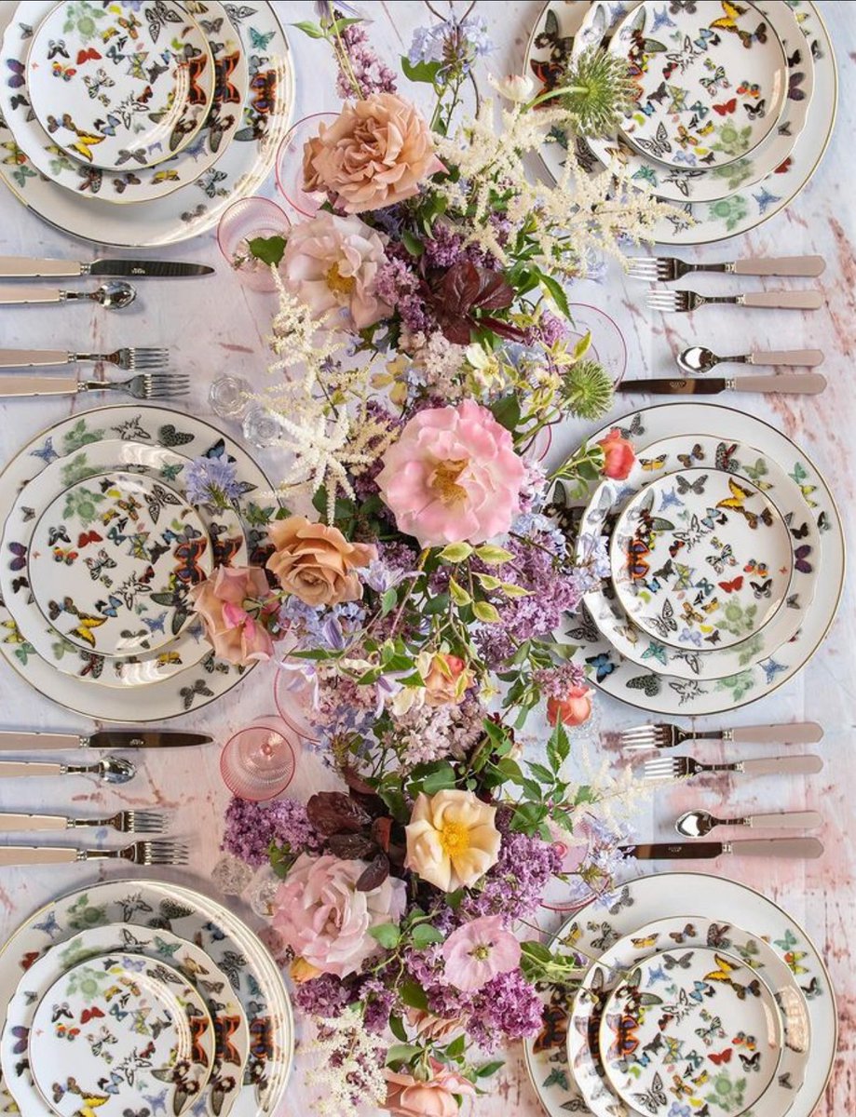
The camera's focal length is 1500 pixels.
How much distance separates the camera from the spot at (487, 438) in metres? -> 1.21 m
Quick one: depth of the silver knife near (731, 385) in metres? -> 1.65 m
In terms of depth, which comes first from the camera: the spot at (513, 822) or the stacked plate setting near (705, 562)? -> the spot at (513, 822)
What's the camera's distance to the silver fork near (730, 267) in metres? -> 1.65 m
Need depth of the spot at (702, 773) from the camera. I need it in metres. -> 1.66 m
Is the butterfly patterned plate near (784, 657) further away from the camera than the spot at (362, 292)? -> yes
